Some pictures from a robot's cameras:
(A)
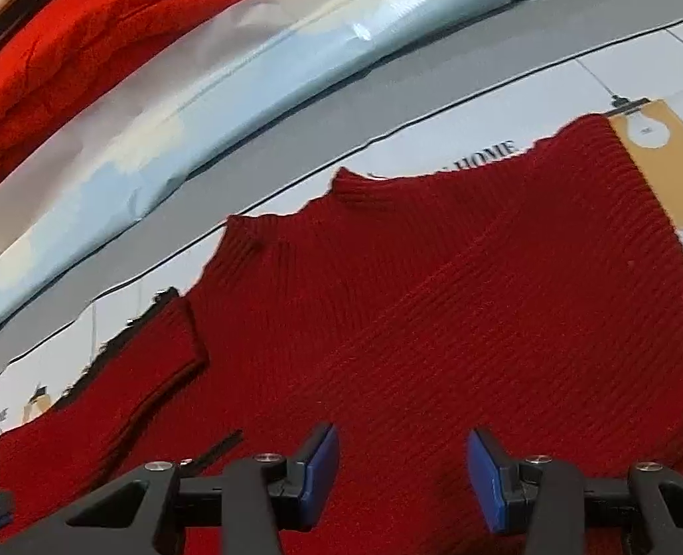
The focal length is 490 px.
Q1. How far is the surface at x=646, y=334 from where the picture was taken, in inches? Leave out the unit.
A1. 8.0

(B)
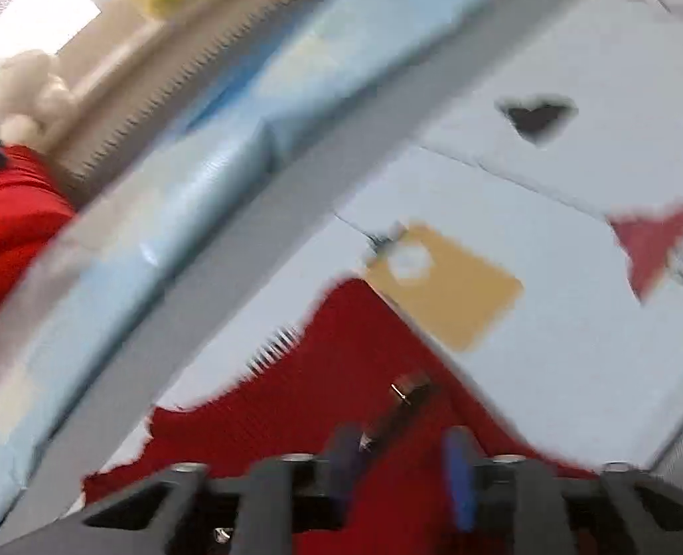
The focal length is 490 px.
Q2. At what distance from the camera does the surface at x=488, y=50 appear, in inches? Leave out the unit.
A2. 19.1

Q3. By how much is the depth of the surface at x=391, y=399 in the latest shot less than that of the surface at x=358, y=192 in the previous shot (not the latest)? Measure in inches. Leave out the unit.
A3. 3.4

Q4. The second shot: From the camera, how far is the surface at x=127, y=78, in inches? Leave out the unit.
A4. 40.0

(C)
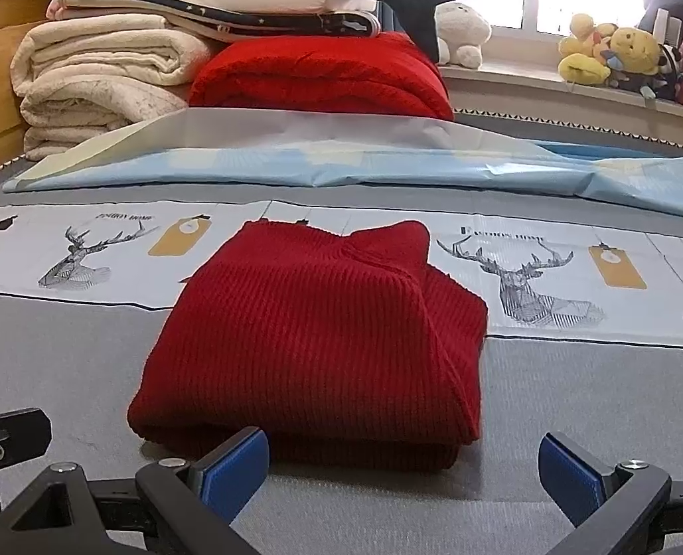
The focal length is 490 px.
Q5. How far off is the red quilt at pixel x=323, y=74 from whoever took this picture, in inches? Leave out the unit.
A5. 39.1

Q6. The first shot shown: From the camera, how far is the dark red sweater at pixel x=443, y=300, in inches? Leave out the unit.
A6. 11.0

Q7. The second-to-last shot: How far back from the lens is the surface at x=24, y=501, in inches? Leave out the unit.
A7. 18.3

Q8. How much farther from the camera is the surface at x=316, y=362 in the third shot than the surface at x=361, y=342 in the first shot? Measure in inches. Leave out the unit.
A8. 2.0

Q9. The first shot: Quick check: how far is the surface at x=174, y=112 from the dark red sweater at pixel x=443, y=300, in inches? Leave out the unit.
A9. 20.2

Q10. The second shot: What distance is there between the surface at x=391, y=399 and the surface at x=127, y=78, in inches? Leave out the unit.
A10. 41.6

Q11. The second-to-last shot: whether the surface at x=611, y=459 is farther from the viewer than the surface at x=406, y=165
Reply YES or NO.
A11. NO

